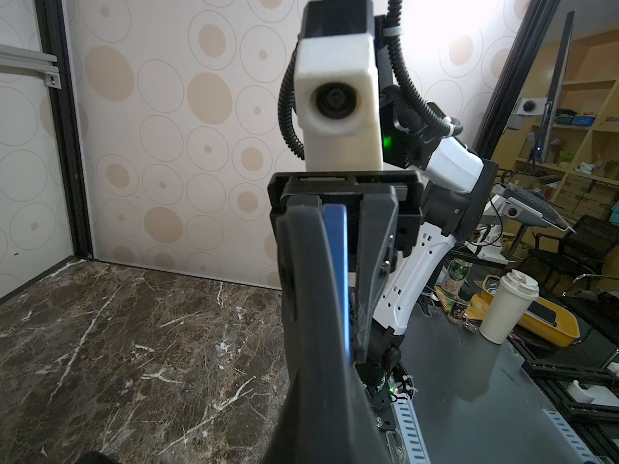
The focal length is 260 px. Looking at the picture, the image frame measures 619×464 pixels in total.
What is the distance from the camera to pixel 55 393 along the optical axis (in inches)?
16.79

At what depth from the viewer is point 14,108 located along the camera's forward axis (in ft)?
1.803

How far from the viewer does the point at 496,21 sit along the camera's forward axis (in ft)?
1.869

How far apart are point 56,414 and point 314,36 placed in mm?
577

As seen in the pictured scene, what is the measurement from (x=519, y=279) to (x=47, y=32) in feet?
3.999

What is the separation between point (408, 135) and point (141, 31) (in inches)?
26.07

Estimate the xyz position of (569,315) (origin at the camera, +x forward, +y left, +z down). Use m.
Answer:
(1.061, -1.124, 0.336)

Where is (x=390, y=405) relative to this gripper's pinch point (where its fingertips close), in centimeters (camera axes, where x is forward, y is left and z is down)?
(40.3, -15.4, 26.5)

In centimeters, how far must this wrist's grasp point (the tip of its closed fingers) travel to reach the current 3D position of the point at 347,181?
10.8

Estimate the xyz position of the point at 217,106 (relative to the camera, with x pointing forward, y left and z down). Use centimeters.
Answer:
(64.1, 22.1, -28.4)

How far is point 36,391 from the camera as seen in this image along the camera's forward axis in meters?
0.425

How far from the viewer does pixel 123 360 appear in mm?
492

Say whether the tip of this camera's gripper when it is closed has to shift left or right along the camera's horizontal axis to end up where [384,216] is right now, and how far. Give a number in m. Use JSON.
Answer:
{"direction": "right", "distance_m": 0.038}

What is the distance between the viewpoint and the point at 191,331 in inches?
22.65

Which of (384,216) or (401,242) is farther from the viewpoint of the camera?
(401,242)

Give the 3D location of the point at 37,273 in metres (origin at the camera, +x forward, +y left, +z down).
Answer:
(0.656, 0.647, 0.093)

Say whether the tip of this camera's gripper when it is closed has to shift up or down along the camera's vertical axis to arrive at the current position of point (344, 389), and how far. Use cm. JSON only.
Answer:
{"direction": "up", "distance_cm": 2.2}

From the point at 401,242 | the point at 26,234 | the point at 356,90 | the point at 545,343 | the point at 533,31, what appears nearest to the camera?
the point at 356,90

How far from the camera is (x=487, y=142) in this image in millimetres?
643

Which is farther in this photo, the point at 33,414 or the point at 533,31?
the point at 533,31

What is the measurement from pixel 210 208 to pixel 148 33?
1.261 feet

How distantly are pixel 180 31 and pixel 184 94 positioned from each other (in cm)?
11.7

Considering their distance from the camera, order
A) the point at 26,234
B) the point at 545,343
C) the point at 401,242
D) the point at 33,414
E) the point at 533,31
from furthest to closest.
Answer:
the point at 545,343 → the point at 26,234 → the point at 533,31 → the point at 33,414 → the point at 401,242

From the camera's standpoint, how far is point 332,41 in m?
0.102

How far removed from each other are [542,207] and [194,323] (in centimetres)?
86.3

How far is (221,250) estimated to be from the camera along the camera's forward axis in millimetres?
789

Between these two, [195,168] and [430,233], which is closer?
[430,233]
